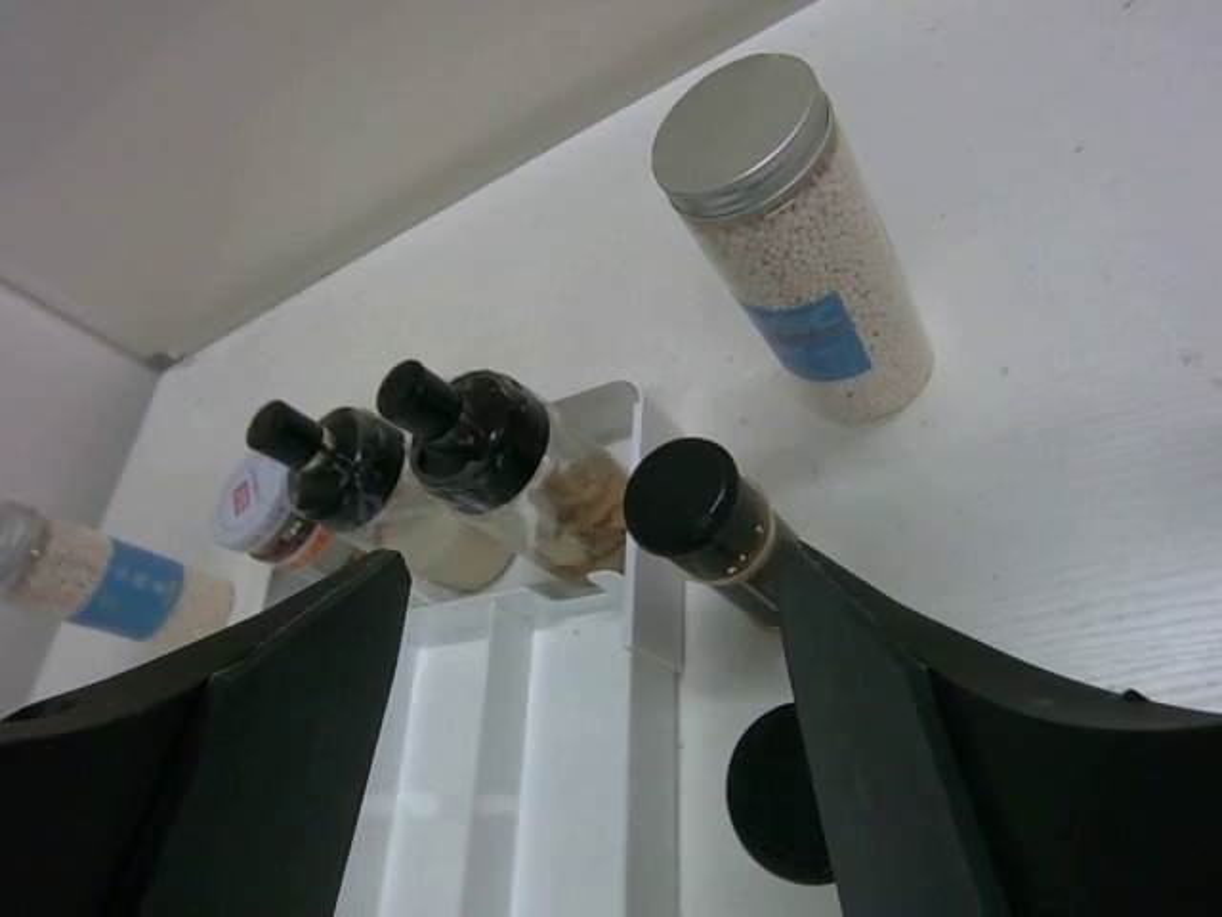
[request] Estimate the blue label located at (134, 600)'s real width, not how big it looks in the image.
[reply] 4.7 centimeters.
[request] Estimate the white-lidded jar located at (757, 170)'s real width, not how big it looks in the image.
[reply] 5.4 centimeters.
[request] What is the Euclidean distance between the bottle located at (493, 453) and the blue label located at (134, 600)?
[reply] 35.0 centimeters.
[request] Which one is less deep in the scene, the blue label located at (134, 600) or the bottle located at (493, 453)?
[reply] The bottle.
